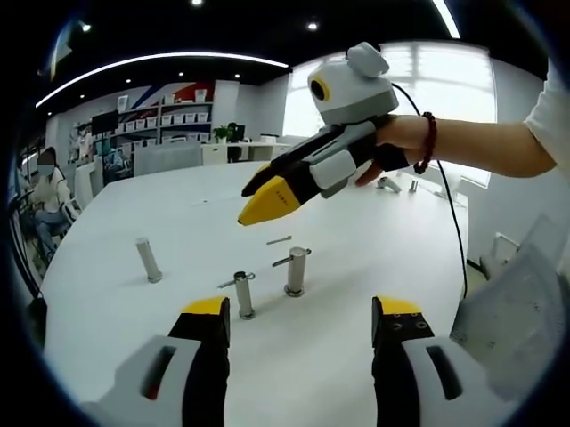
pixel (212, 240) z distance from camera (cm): 32.0
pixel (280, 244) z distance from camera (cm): 33.5
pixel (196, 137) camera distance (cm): 420.4
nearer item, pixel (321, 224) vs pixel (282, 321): pixel (282, 321)
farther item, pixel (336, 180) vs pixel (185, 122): pixel (185, 122)
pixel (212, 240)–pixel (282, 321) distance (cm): 20.5
